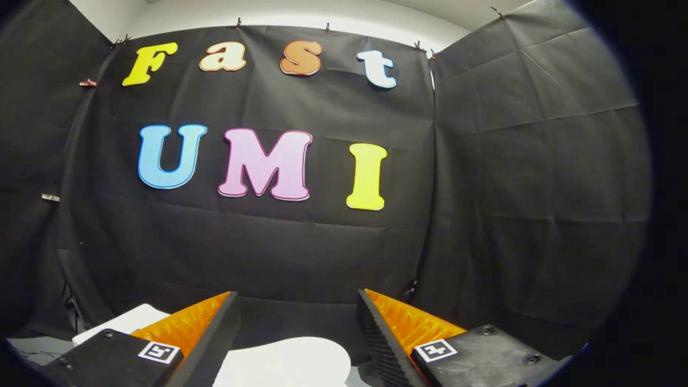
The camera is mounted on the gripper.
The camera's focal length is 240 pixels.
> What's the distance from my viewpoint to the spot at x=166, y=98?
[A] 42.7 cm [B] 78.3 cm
[B] 78.3 cm
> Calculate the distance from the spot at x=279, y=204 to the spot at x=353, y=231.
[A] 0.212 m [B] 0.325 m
[B] 0.325 m
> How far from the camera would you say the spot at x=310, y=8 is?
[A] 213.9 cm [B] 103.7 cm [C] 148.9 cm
[B] 103.7 cm
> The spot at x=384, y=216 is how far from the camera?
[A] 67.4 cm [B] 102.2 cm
[B] 102.2 cm
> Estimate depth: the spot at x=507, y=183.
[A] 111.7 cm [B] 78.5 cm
[B] 78.5 cm
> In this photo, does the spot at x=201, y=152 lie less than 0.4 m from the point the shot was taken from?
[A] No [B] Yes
[A] No
